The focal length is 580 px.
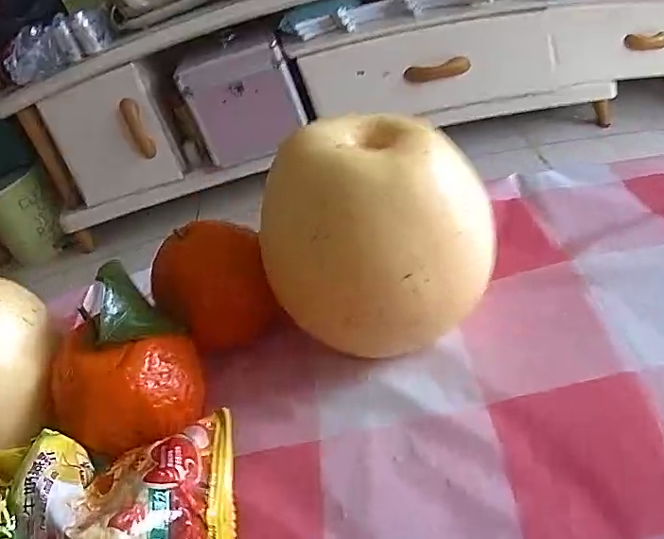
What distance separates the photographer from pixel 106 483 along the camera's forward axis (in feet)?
0.480

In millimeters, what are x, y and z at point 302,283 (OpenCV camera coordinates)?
(-10, 4, 185)

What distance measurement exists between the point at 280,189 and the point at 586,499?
0.128 m

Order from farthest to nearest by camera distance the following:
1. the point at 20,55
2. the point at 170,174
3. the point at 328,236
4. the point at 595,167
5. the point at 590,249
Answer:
1. the point at 170,174
2. the point at 20,55
3. the point at 595,167
4. the point at 590,249
5. the point at 328,236

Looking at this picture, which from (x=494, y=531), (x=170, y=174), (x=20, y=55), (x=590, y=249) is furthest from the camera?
(x=170, y=174)

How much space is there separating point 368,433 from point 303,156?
8.7cm

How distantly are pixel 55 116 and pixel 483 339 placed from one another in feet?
3.833

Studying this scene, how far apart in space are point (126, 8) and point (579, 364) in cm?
115.4

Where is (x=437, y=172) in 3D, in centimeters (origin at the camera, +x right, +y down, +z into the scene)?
(3.2, -2.9, 17.0)

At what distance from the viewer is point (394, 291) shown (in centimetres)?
17.3

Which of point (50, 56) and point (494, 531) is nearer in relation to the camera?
point (494, 531)

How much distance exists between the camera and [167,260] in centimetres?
20.3

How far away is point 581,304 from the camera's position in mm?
202

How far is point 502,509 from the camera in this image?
0.146 m

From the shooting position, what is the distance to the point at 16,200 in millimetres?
1253

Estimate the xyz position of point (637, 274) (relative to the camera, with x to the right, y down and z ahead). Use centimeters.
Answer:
(12.2, -0.5, 20.8)

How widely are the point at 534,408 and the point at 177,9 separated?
113.7 cm

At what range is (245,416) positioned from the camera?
0.634ft

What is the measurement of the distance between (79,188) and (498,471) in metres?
1.264

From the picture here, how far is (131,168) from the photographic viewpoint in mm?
1210

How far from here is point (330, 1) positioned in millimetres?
1132

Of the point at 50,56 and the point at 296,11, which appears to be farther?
the point at 296,11

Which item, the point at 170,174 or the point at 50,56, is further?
the point at 170,174
